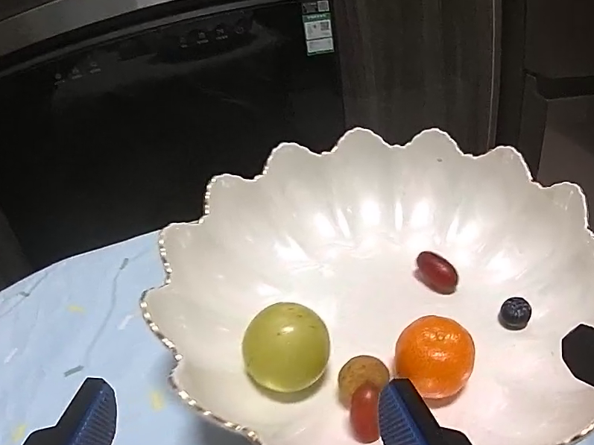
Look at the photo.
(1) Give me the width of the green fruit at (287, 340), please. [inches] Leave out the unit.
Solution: 1.8
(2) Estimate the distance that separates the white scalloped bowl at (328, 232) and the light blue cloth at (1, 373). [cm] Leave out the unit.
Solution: 27.1
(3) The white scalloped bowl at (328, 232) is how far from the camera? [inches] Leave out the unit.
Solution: 13.6
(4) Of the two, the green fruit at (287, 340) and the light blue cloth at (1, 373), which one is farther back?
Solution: light blue cloth
